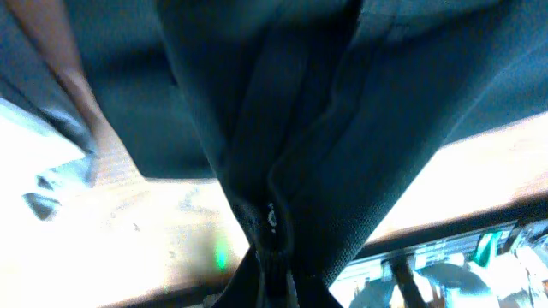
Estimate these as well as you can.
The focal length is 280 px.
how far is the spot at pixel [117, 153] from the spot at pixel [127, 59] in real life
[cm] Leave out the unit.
8.5

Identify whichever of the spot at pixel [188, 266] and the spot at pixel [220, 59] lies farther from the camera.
spot at pixel [188, 266]

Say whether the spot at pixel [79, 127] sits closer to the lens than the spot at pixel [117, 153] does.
yes

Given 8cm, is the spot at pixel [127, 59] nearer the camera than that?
no

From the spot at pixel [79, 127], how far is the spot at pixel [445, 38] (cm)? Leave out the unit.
25.7

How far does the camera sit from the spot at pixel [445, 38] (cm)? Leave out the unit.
18.8

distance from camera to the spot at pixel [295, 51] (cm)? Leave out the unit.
18.0

